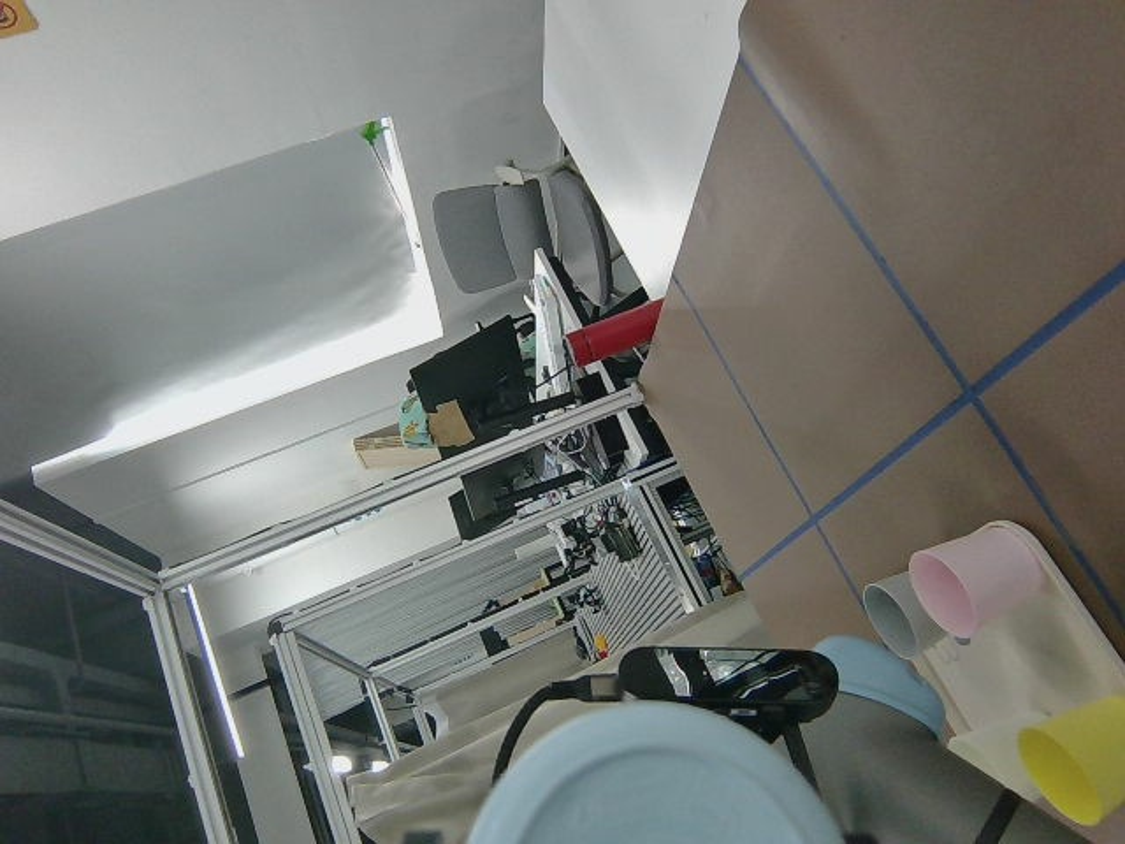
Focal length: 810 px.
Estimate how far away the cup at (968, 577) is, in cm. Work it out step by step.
Actual size: about 9.7 cm
Edges: (923, 607), (1023, 542)
Size in the image = sqrt((1023 - 923)^2 + (607 - 542)^2) = 119 px
Depth = focal length * actual size / size in the image = 810 * 9.7 / 119 = 66.0 cm
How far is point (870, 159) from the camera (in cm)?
68.1
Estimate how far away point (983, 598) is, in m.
0.634
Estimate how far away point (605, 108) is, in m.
1.446
